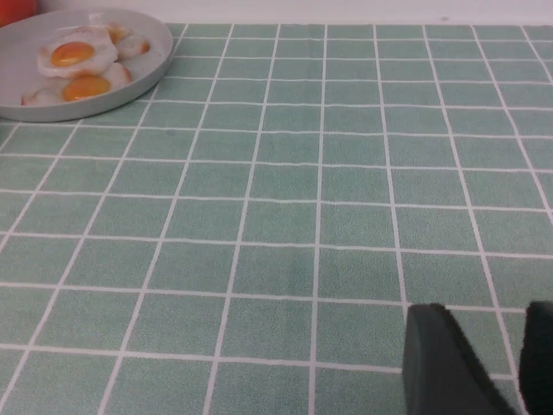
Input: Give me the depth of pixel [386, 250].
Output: Around 31 cm.
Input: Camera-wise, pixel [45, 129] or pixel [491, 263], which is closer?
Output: Pixel [491, 263] is in front.
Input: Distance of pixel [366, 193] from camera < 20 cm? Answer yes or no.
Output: No
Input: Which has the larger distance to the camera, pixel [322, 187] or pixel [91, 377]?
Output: I'd go with pixel [322, 187].
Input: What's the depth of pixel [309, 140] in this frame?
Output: Estimated at 39 cm.
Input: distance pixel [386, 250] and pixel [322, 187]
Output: 7 cm
